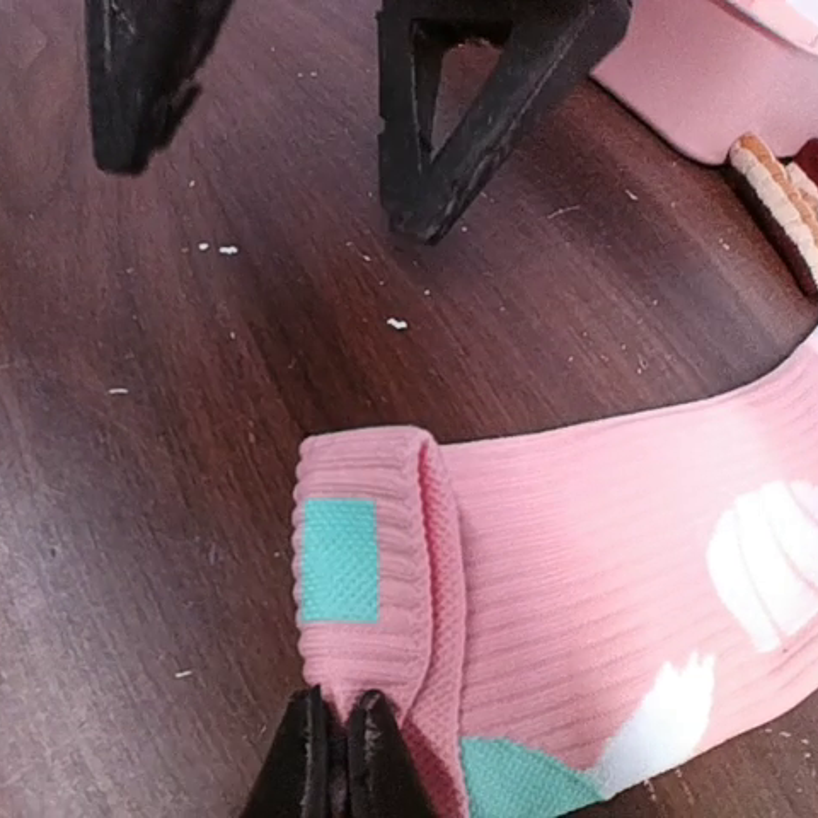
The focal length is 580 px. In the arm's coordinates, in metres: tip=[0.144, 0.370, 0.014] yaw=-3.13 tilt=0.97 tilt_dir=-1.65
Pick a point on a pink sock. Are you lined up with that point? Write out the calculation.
Pink sock: pixel (585, 604)
Spot straight below the gripper: (339, 715)
Offset right in the picture: about 0.053 m
Offset up in the picture: about 0.019 m
Picture right, in the arm's axes = (cos(yaw), sin(yaw)) = (cos(-3.13), sin(-3.13)) = (-1.000, -0.012)
Picture up, in the arm's axes = (-sin(yaw), cos(yaw)) = (0.012, -1.000)
Move = offset right * picture right + offset up * picture up = 0.053 * (-1.000, -0.012) + 0.019 * (0.012, -1.000) = (-0.053, -0.020) m
New position = tip + move = (0.144, 0.370) + (-0.053, -0.020) = (0.091, 0.350) m
Distance to move = sqrt((-0.053)^2 + (-0.020)^2) = 0.057 m
Lined up (within 0.02 m)? 0.057 >= 0.02, so no
